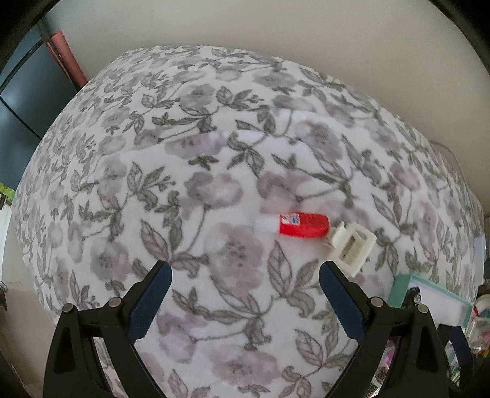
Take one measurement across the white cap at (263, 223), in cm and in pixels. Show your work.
True size ≈ 2.8 cm
Edges: (254, 223), (280, 223)
Apparent size = 280 - 254 = 26 px
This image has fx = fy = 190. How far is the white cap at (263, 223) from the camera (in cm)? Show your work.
Depth = focal length · true size / apparent size = 190 · 2.8 / 26 = 20.5 cm
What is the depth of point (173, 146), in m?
0.216
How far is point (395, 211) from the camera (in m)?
0.196
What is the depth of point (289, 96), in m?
0.257
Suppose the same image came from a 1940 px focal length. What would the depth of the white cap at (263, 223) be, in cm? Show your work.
Depth = focal length · true size / apparent size = 1940 · 2.8 / 26 = 208.9 cm
